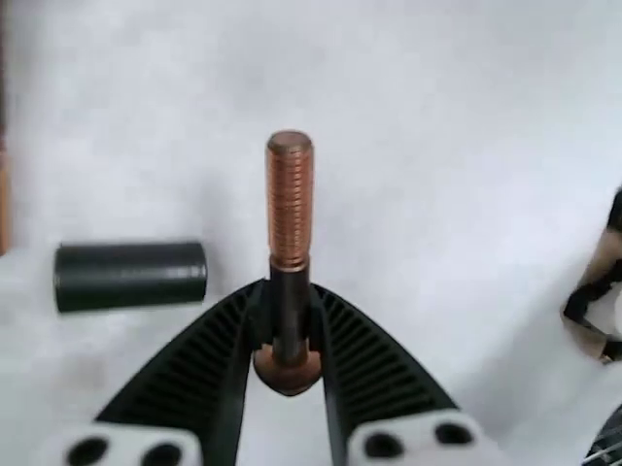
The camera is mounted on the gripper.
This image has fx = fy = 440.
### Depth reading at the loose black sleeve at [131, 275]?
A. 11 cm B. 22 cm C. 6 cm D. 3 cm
A

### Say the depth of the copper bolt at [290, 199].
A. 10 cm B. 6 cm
A

